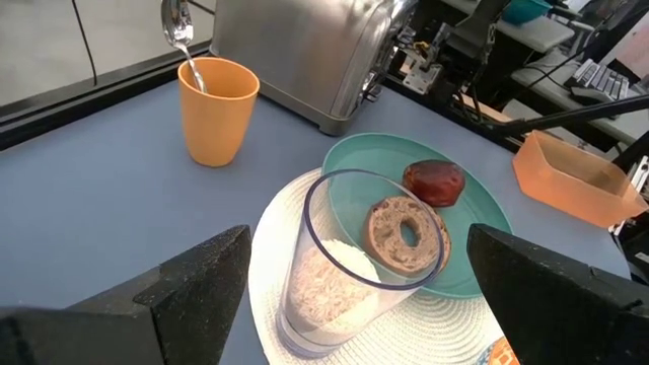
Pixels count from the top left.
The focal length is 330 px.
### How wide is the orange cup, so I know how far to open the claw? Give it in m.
Around 0.075 m.

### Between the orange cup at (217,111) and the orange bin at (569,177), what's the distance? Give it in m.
Around 0.538 m.

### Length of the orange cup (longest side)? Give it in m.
Around 0.117 m.

